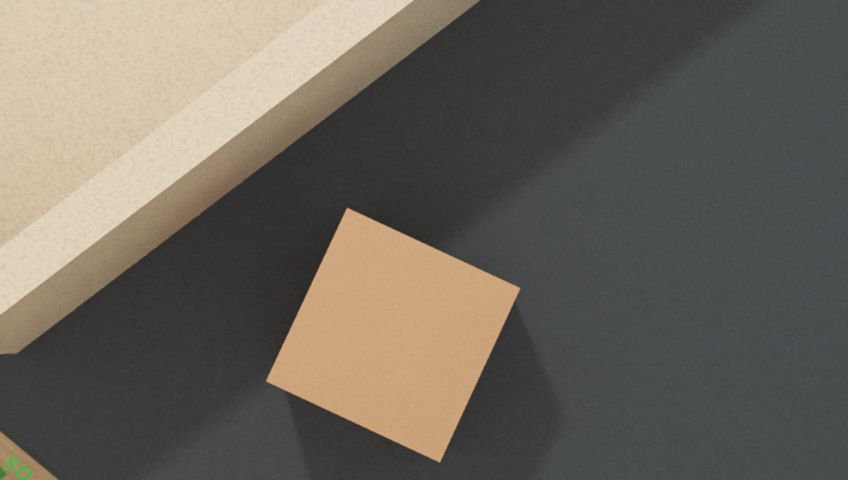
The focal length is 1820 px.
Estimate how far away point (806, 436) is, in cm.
51.5
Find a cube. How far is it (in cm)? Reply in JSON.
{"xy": [393, 335], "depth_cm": 46.8}
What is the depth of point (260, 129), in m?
0.461
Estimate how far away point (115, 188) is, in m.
0.443
